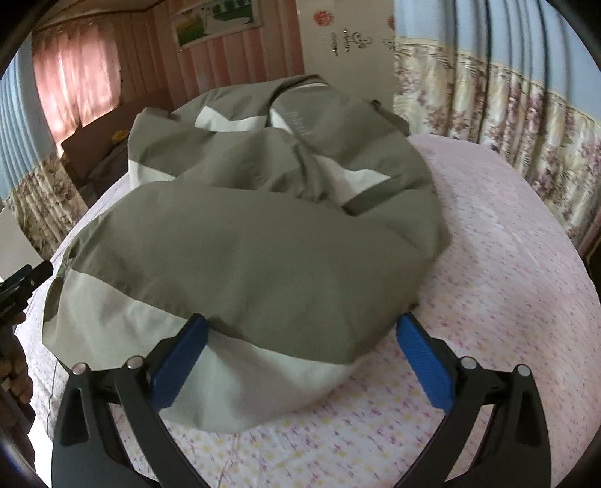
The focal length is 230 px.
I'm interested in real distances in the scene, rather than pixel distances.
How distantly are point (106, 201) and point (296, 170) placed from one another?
55.0 centimetres

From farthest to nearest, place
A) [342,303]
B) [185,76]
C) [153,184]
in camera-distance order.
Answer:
[185,76]
[153,184]
[342,303]

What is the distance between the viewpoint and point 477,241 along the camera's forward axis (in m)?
0.208

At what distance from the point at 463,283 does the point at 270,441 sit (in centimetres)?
20.9

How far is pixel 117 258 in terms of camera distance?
0.116 metres

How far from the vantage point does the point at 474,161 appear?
34.4cm

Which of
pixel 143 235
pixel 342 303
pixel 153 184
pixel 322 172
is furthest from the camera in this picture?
pixel 322 172

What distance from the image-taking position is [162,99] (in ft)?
8.359

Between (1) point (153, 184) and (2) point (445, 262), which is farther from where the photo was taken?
(2) point (445, 262)

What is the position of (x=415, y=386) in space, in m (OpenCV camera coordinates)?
(0.081, 0.099, 0.128)

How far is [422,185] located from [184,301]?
0.723 ft

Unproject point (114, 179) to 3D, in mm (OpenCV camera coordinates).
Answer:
(-1695, -607, 1510)

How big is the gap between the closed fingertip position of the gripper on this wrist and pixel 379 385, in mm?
81

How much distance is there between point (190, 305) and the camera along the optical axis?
10.4cm

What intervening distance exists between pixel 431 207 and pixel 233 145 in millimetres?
180

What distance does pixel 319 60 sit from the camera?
6.132 ft

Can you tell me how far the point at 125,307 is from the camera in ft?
0.329

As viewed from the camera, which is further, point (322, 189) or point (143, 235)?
point (322, 189)

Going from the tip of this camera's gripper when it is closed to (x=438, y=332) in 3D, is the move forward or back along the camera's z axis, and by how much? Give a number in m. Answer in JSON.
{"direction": "forward", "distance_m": 0.023}

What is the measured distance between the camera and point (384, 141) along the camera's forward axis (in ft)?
0.757

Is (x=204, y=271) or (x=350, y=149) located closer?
(x=204, y=271)

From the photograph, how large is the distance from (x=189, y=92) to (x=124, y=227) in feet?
12.518

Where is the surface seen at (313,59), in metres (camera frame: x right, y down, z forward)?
(0.131, -2.007, 1.871)

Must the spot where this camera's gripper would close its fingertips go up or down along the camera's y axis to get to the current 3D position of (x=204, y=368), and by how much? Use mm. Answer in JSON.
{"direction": "down", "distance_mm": 24}

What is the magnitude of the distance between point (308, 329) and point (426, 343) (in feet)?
0.166

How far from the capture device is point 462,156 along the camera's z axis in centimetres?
36.0

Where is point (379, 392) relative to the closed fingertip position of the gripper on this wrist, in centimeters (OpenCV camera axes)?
(5.3, 6.5, 0.2)
